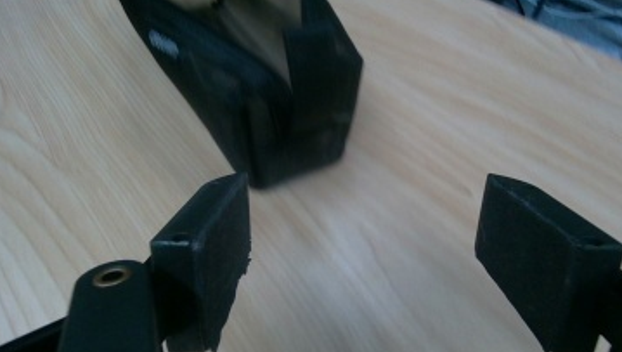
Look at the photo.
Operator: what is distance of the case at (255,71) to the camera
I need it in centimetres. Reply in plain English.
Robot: The case at (255,71) lies at roughly 15.2 cm from the camera.
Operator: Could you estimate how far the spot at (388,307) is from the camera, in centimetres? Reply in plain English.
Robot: From the lens, the spot at (388,307) is about 15.6 cm away.
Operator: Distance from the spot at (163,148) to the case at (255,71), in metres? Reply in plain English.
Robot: The distance from the case at (255,71) to the spot at (163,148) is 0.090 m.
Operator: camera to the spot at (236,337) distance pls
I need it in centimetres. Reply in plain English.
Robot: The spot at (236,337) has a depth from the camera of 14.9 cm.
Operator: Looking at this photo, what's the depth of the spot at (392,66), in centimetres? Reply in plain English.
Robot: In camera coordinates, the spot at (392,66) has a depth of 26.5 cm.
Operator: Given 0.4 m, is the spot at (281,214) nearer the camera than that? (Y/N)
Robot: Y.
